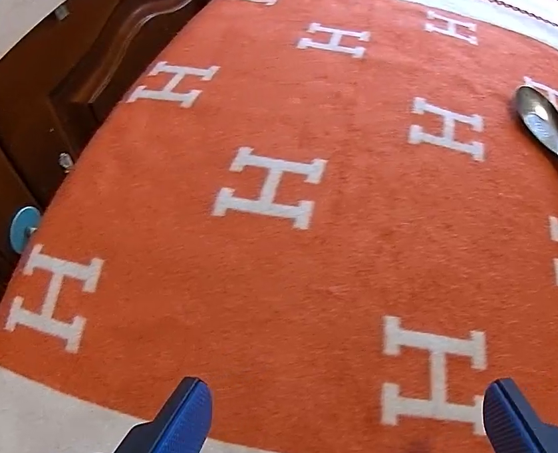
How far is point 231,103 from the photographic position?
23.5cm

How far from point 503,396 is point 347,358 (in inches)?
2.80

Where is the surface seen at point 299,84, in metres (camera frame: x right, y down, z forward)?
(0.011, -0.089, 0.245)

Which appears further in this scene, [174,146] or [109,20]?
[109,20]

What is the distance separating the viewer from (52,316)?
0.531 ft

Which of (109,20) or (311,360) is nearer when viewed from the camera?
(311,360)

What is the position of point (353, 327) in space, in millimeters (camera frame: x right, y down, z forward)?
(30, 41, 159)

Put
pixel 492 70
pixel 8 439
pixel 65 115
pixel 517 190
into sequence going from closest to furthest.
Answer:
pixel 8 439
pixel 517 190
pixel 492 70
pixel 65 115

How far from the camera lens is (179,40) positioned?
27.9cm

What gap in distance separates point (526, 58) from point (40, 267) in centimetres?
38.4

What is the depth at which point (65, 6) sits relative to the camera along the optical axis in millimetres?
241

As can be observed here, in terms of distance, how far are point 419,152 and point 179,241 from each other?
13.4cm

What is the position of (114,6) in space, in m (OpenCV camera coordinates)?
(-0.152, -0.197, 0.307)

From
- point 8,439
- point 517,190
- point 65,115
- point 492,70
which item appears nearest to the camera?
point 8,439

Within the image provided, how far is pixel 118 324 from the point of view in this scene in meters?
0.160

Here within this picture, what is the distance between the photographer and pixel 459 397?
0.141 meters

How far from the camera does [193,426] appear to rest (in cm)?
10.0

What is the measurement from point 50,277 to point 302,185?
130mm

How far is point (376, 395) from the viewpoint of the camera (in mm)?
143

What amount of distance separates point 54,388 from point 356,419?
0.125 meters

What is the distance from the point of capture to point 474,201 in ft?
0.645

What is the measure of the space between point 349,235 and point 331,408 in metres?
0.078

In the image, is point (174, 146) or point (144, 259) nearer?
point (144, 259)
